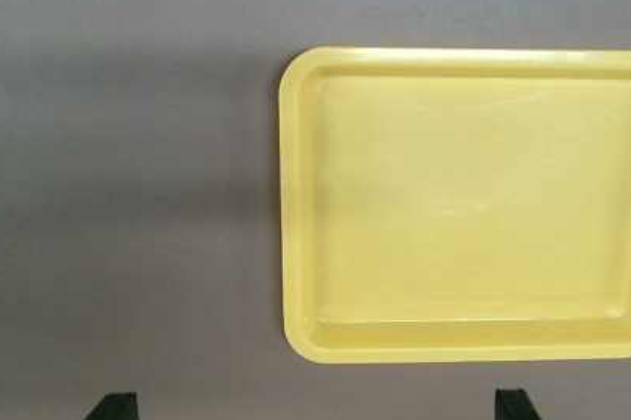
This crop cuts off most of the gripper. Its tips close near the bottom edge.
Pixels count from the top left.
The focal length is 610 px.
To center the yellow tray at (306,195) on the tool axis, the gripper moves 28 millimetres to the left and 11 millimetres up.
